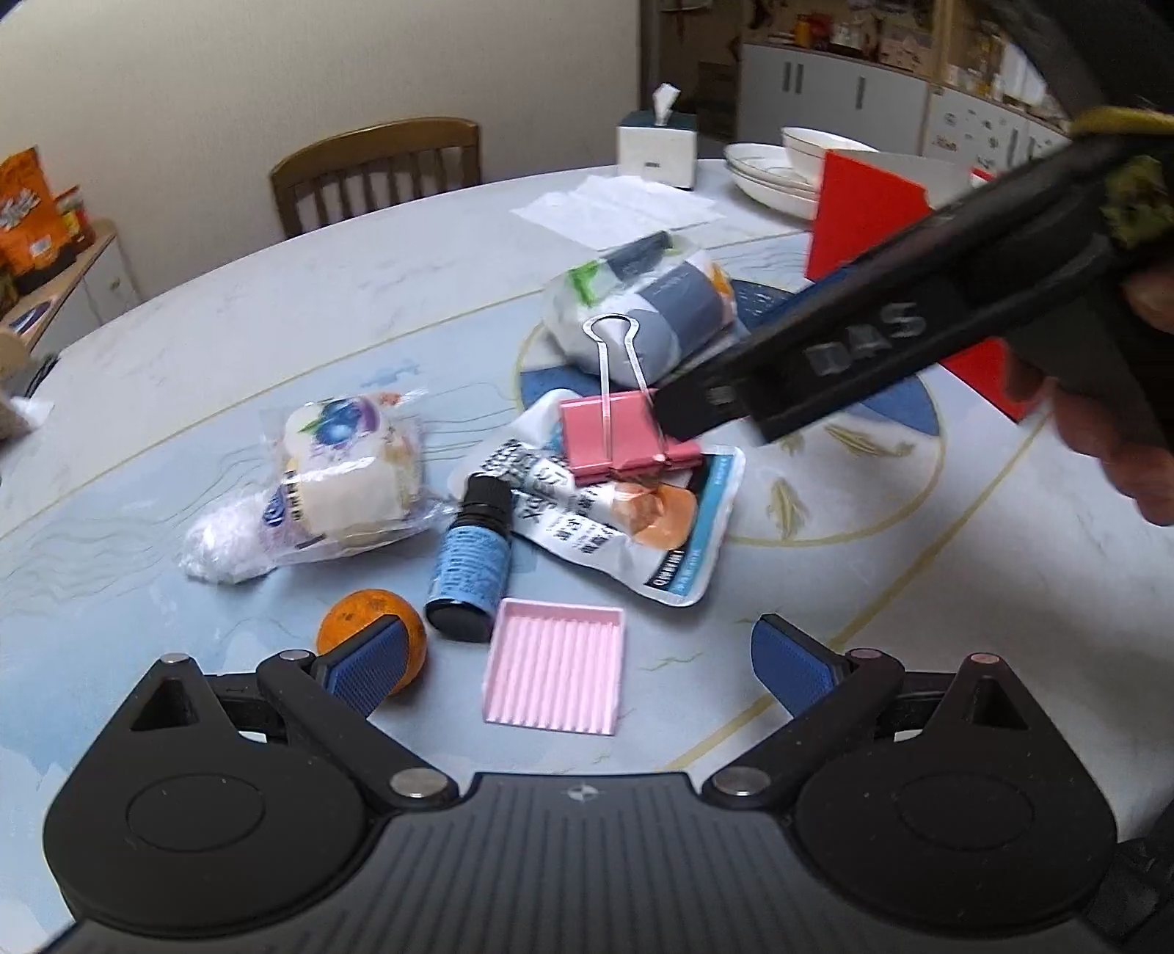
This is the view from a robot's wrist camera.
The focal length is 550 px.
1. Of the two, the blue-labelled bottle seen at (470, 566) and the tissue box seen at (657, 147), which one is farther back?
the tissue box
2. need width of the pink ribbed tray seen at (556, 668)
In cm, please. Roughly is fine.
roughly 4 centimeters
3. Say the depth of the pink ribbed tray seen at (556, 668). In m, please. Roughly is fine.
roughly 0.17 meters
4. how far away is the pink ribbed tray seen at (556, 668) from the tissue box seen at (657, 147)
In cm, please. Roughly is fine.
roughly 55 centimeters
